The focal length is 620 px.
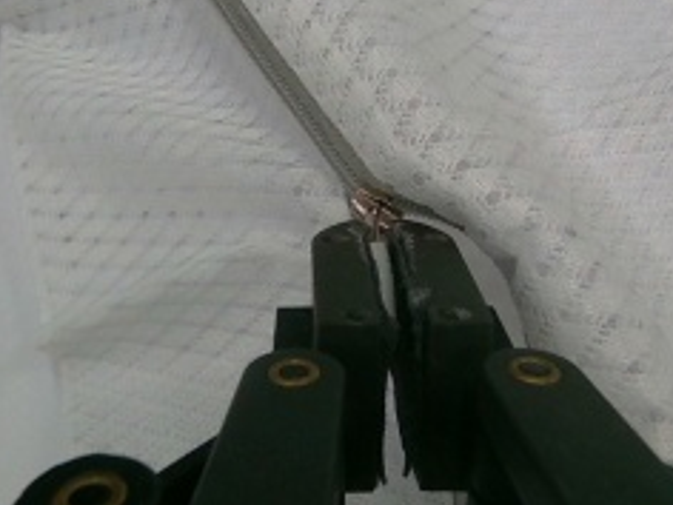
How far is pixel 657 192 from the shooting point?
0.406 ft

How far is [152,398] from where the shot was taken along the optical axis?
4.62 inches

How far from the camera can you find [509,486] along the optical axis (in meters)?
0.068

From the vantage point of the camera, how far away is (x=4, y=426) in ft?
0.448

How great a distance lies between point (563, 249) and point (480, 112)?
0.033m

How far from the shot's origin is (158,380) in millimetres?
119

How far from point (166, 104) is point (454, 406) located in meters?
0.113

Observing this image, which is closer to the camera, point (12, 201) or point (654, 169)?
point (654, 169)

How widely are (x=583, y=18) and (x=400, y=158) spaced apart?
0.224 feet

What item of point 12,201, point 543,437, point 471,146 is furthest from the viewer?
point 12,201

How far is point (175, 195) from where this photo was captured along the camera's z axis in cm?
14.4

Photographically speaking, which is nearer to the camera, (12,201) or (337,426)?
(337,426)

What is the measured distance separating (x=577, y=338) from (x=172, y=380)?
0.240ft

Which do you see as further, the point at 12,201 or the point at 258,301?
the point at 12,201

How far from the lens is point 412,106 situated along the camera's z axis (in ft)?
0.365

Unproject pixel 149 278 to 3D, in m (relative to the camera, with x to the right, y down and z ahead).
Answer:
(-0.040, 0.006, 0.133)

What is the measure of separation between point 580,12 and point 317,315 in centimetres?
10.9

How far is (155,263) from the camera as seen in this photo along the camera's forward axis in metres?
0.135

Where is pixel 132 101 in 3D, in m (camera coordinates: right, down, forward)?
(-0.052, -0.039, 0.159)

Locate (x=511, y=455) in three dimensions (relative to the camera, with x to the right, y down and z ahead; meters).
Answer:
(0.018, 0.021, 0.064)

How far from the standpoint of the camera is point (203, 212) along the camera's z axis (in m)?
0.140

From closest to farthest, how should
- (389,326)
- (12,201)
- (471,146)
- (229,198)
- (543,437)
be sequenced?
(543,437), (389,326), (471,146), (229,198), (12,201)
